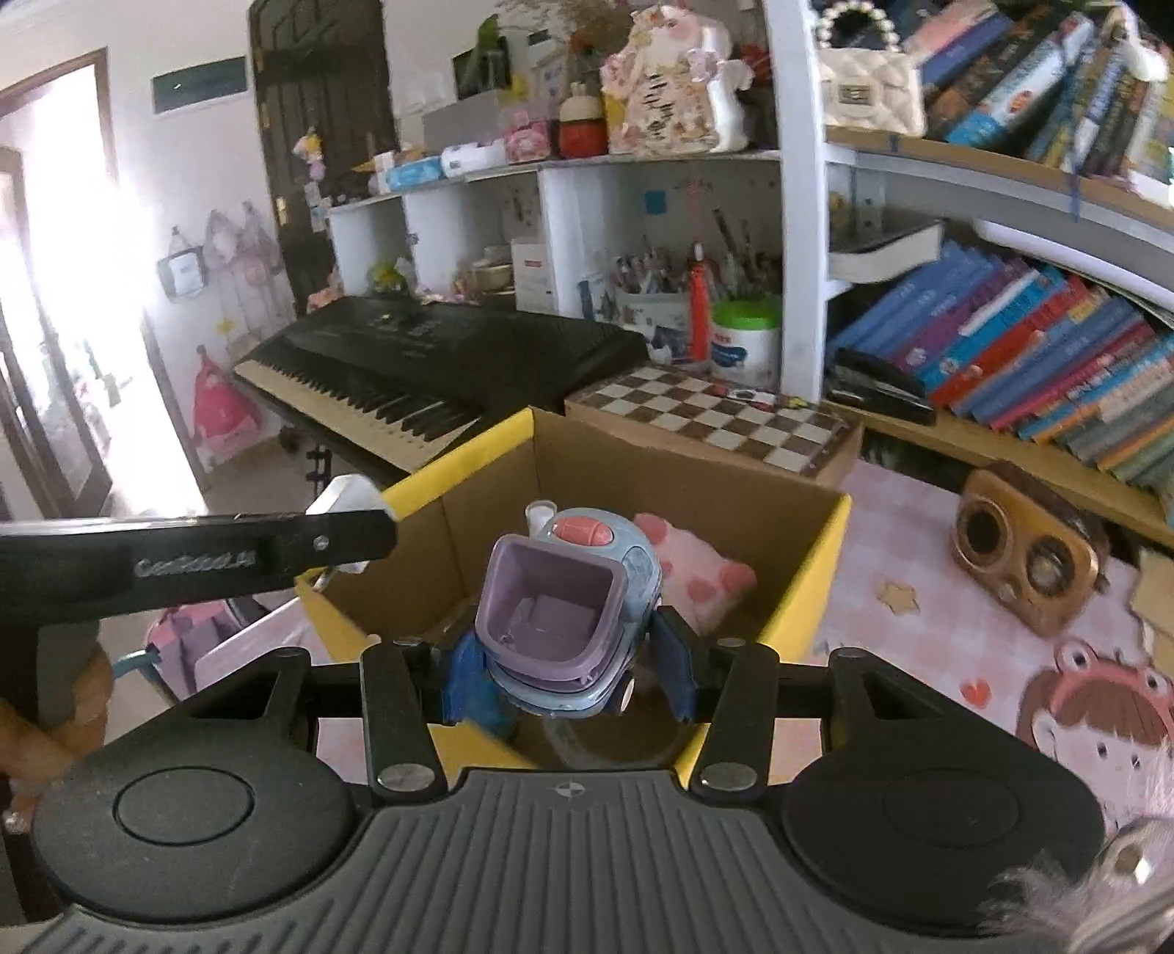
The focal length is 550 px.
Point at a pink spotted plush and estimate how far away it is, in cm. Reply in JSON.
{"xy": [694, 569], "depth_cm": 31.1}
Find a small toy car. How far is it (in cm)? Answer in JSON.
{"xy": [569, 610], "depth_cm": 12.9}
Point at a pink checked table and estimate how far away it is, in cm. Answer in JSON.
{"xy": [903, 558], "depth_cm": 38.5}
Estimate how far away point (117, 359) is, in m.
2.112
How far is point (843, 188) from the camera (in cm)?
57.4
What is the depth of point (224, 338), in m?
2.063
